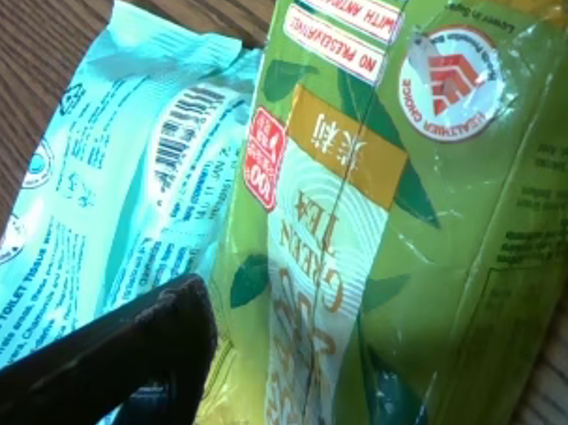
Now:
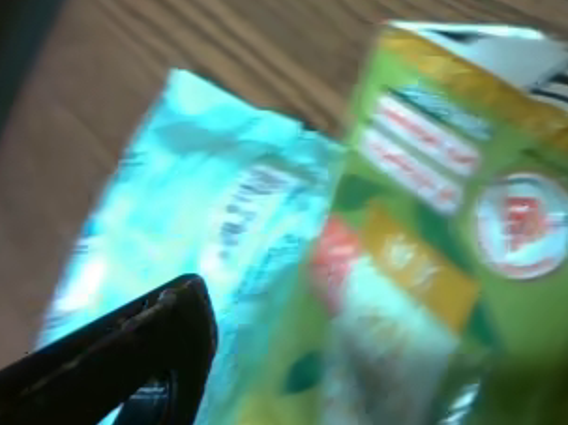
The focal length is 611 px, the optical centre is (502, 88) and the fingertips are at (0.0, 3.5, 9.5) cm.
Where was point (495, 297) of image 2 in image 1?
[423, 162]
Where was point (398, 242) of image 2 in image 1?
[322, 121]
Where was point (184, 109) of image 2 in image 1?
[124, 40]
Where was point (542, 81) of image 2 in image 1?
out of view
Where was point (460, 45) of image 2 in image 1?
out of view
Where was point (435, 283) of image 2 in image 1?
[361, 158]
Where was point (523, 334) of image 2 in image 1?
[454, 198]
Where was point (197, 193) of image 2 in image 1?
[136, 117]
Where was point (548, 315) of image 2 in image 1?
[480, 174]
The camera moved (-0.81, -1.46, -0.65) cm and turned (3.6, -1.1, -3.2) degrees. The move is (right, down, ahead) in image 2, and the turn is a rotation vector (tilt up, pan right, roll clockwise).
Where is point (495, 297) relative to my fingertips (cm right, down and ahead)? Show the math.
Match in image 1: (423, 162)
Lens distortion: small
With the camera's turn undone = (423, 162) rotated by (-3.6, 1.1, 3.2) degrees = (429, 197)
Disparity in y = 197 - 297 = -100 px
Pixels from centre = 197 - 88 = 109 px
Depth = (focal length * move down - pixels from centre * move ahead) / disparity = (611 * (-1.46) - 109 * (-0.65)) / (-100) = (-892.06 - (-70.85)) / (-100) = -821.21 / (-100) = 8.2 cm
Right of the camera = (x - centre x) * depth / focal length = (495 - 502) * 8.2 / 611 = -0.1 cm
Down from the camera = (y - centre y) * depth / focal length = (297 - 88) * 8.2 / 611 = 2.8 cm
From the fingertips = (right, down, depth) - fingertips = (-0.1, 2.8, 8.2) - (0.0, 3.5, 9.5) = (-0.1, -0.7, -1.3) cm
Between the fingers? maybe
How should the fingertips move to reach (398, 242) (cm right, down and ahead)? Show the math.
Match in image 1: (322, 121)
Lens distortion: small
With the camera's turn undone = (322, 121) rotated by (-3.6, 1.1, 3.2) degrees = (331, 150)
Disparity in y = 150 - 242 = -92 px
Pixels from centre = 150 - 88 = 62 px
Depth = (focal length * move down - pixels from centre * move ahead) / disparity = (611 * (-1.46) - 62 * (-0.65)) / (-92) = (-892.06 - (-40.3)) / (-92) = -851.76 / (-92) = 9.3 cm
Right of the camera = (x - centre x) * depth / focal length = (398 - 502) * 9.3 / 611 = -1.6 cm
Down from the camera = (y - centre y) * depth / focal length = (242 - 88) * 9.3 / 611 = 2.3 cm
From the fingertips = (right, down, depth) - fingertips = (-1.6, 2.3, 9.3) - (0.0, 3.5, 9.5) = (-1.6, -1.2, -0.2) cm
Between the fingers? maybe
